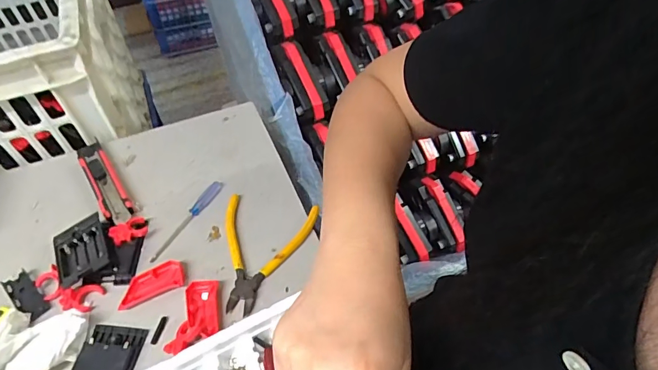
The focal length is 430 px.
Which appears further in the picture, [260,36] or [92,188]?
[260,36]

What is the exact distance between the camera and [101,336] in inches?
16.21

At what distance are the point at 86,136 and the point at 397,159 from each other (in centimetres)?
46.2

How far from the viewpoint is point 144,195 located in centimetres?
53.4

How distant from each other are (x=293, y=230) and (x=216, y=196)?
0.355ft

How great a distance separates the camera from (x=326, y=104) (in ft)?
2.330

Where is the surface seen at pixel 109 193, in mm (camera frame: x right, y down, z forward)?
(-269, 10, 521)

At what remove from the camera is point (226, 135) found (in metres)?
0.602

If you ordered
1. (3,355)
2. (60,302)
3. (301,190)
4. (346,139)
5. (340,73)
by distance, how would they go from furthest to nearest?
1. (340,73)
2. (301,190)
3. (60,302)
4. (3,355)
5. (346,139)

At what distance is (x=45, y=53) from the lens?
0.482 metres

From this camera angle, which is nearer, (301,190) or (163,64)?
(301,190)

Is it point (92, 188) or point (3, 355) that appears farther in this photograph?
point (92, 188)

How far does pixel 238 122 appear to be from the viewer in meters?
0.622

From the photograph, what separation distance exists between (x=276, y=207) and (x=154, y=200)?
0.154 meters

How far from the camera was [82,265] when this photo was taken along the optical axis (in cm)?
44.7

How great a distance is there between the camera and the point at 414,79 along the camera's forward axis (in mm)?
345

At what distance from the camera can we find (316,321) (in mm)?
236

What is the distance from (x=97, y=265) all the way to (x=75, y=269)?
0.029m

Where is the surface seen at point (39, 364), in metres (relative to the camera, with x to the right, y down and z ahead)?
(-0.268, 0.165, 0.393)

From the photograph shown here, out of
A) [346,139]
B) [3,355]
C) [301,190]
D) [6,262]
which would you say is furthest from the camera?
[301,190]

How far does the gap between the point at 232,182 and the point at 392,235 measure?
0.309 m

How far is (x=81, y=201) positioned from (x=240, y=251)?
215 millimetres

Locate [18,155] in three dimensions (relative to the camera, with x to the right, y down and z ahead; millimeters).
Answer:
(-423, -40, 578)
